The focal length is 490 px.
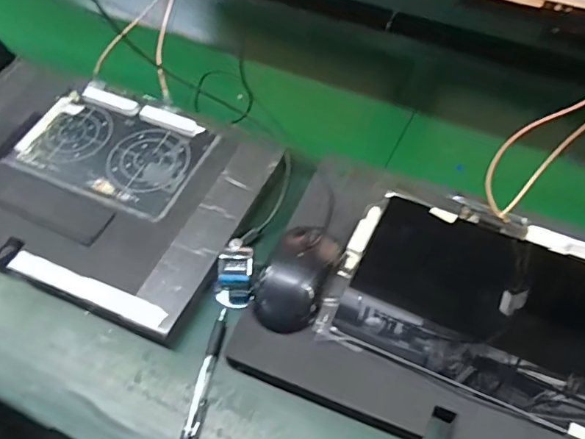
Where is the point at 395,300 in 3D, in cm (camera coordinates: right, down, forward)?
(17.9, 14.4, 85.2)

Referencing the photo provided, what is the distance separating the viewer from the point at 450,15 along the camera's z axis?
745mm

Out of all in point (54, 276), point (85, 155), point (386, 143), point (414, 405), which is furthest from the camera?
point (386, 143)

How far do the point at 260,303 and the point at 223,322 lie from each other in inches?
1.82

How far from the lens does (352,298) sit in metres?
0.866

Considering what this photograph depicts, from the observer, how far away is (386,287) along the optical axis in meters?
0.846

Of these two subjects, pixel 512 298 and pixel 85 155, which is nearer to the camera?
pixel 85 155

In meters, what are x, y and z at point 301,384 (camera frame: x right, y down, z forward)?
(0.008, 0.147, 0.421)

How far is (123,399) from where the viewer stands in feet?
1.377

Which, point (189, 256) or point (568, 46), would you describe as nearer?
point (189, 256)

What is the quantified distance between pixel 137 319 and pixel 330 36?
1.978 feet

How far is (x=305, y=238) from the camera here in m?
0.460

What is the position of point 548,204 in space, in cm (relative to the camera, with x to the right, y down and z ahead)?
(47.8, -2.2, 94.3)

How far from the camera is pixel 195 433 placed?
0.401 m

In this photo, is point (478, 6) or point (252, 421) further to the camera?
point (478, 6)

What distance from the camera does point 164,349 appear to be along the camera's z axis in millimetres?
451

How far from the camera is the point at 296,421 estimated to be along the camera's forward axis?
0.411 meters

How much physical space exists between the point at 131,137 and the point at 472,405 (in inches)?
17.62

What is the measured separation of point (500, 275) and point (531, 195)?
263 mm

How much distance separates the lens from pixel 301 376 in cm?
42.2

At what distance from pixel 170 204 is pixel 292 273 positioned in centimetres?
15.9

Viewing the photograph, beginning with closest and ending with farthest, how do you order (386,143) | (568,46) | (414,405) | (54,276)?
(414,405)
(54,276)
(386,143)
(568,46)

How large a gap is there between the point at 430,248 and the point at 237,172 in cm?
40.0
